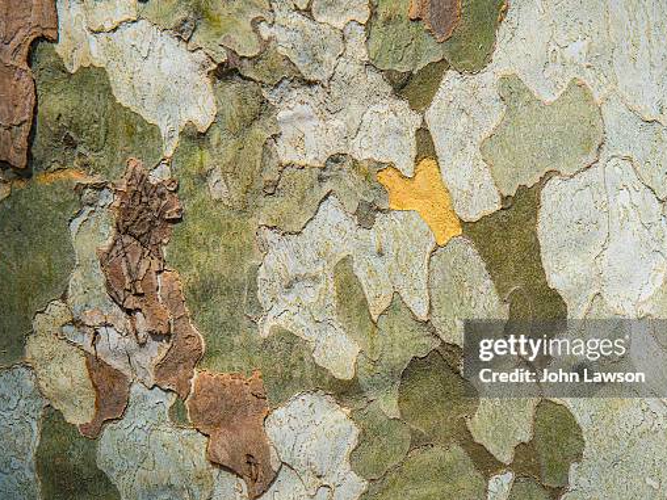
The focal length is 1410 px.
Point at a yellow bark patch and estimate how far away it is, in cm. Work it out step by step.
Location: (423, 197)
Endpoints: (389, 167), (460, 234)
Size in the image = sqrt((460 - 389)^2 + (234 - 167)^2) = 98 px
Real size ≈ 5.5 cm
Distance from the camera = focal length * real size / size in the image = 1410 * 5.5 / 98 = 79.1 cm
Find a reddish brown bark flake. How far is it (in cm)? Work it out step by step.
Location: (151, 274)
Endpoints: (130, 159), (183, 398)
Size in the image = sqrt((183 - 130)^2 + (398 - 159)^2) = 245 px
Real size ≈ 13.5 cm
Distance from the camera = focal length * real size / size in the image = 1410 * 13.5 / 245 = 77.7 cm
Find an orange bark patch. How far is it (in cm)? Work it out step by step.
Location: (234, 425)
Endpoints: (210, 373), (261, 492)
Size in the image = sqrt((261 - 210)^2 + (492 - 373)^2) = 129 px
Real size ≈ 7.2 cm
Distance from the camera = focal length * real size / size in the image = 1410 * 7.2 / 129 = 78.7 cm
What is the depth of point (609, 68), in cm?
81.9
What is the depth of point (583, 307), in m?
0.797
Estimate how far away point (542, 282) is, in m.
0.793
